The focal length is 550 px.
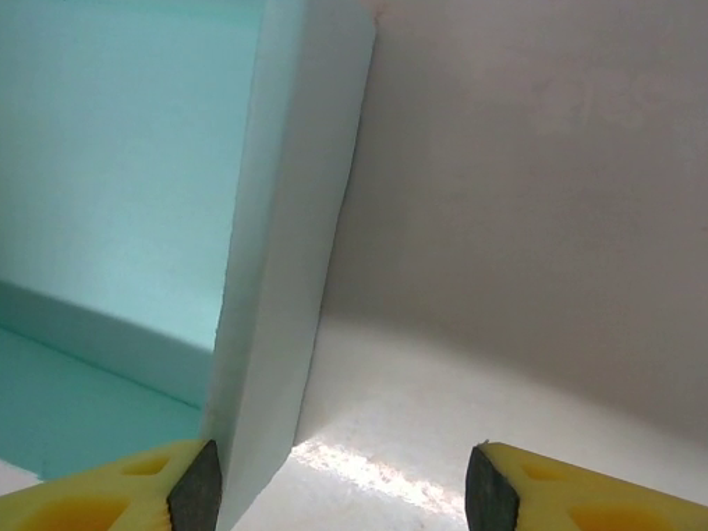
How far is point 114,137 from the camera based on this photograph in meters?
0.14

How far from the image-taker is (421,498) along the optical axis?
0.407 ft

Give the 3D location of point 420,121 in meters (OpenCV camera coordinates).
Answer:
(0.014, -0.030, 0.114)

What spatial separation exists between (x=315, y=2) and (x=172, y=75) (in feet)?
0.20

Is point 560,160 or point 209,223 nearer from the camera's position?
point 560,160

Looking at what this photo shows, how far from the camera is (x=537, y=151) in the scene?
0.11 meters

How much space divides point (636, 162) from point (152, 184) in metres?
0.11

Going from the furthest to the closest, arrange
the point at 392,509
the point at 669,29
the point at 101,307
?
the point at 101,307 → the point at 392,509 → the point at 669,29

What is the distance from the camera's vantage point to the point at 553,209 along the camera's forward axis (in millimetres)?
106

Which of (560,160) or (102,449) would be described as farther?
(102,449)

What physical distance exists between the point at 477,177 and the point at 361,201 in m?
0.03

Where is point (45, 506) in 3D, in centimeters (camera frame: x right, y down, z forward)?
(-3.9, 3.0, 6.7)

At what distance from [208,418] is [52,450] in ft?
0.21

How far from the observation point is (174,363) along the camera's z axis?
144 millimetres

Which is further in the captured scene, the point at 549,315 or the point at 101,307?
the point at 101,307

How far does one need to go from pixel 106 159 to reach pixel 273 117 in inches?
3.12

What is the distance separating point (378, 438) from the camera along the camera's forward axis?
0.13m

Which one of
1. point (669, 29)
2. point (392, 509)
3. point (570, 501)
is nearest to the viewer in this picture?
point (570, 501)

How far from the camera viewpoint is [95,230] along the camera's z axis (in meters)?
0.15

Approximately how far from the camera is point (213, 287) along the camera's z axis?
13.6cm

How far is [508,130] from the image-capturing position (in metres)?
0.11

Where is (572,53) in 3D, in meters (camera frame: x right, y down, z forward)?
(0.040, -0.039, 0.102)

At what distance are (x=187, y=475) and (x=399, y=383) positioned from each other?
5.7 cm
